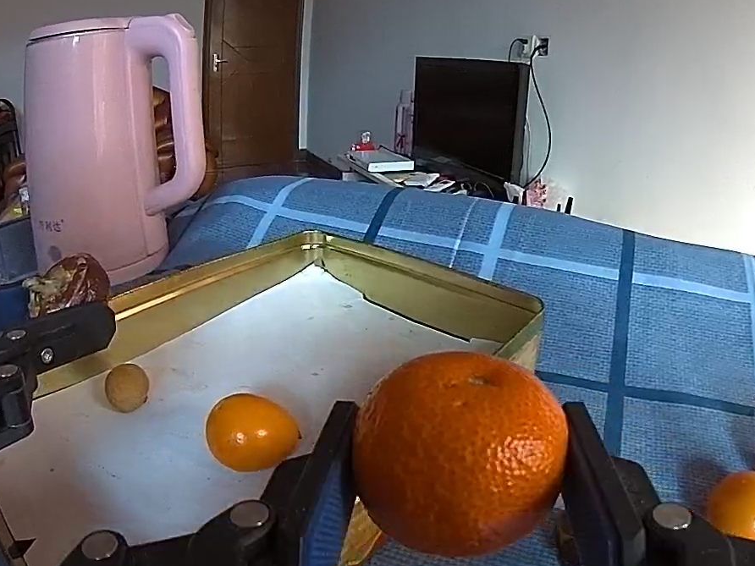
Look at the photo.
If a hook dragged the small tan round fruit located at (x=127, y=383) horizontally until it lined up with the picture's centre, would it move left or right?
Right.
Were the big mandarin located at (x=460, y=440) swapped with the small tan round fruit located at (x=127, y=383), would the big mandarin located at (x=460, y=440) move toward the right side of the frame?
No.
